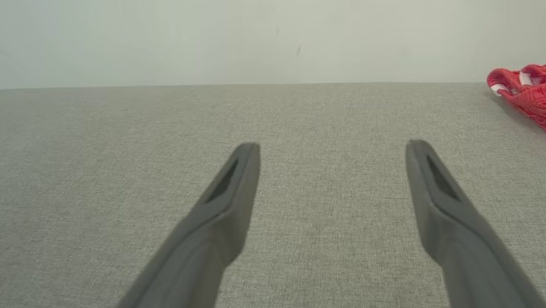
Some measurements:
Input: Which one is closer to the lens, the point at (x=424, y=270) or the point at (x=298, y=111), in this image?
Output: The closer one is the point at (x=424, y=270).
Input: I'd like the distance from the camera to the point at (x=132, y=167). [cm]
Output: I'd say 33.9 cm.
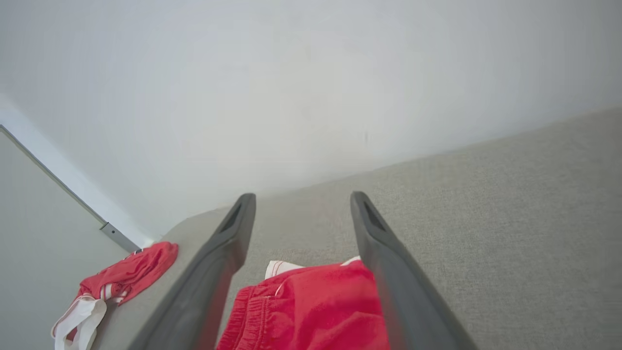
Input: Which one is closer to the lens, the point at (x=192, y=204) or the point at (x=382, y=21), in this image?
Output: The closer one is the point at (x=382, y=21).
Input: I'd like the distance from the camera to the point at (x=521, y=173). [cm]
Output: I'd say 26.1 cm.
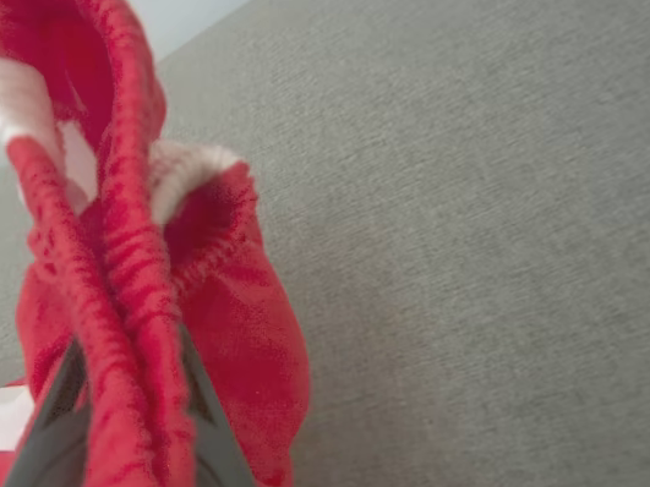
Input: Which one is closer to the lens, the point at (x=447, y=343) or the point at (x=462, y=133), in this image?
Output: The closer one is the point at (x=447, y=343).
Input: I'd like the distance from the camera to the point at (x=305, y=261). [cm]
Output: I'd say 22.6 cm.
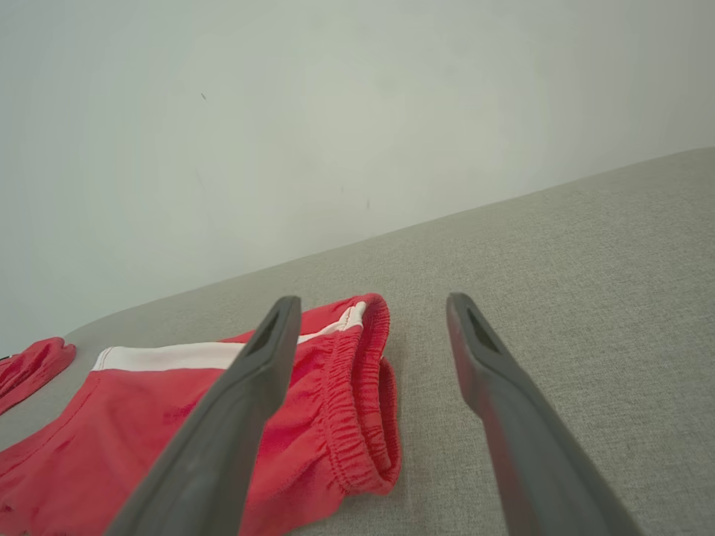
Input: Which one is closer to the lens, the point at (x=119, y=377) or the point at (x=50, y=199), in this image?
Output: The closer one is the point at (x=119, y=377).
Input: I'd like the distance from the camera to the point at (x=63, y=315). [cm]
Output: I'd say 88.6 cm.
